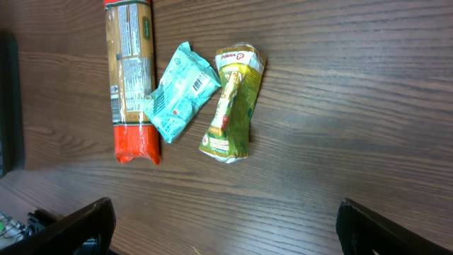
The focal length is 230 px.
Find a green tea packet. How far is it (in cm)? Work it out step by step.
Pixel: (239, 60)
Endpoints: (221, 161), (243, 43)
Size in pixels = √((243 - 221)² + (161 - 43)²) = 120 px
Actual size ≈ 13.7 cm
Depth = focal length × actual size / size in pixels = 230 × 13.7 / 120 = 26.3 cm
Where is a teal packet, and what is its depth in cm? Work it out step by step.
Pixel: (189, 82)
Endpoints: (152, 122), (205, 60)
Size in pixels = √((205 - 152)² + (122 - 60)²) = 82 px
Actual size ≈ 11.3 cm
Depth = focal length × actual size / size in pixels = 230 × 11.3 / 82 = 31.7 cm
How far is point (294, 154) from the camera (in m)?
0.285
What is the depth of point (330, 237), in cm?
27.5
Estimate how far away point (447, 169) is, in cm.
22.4
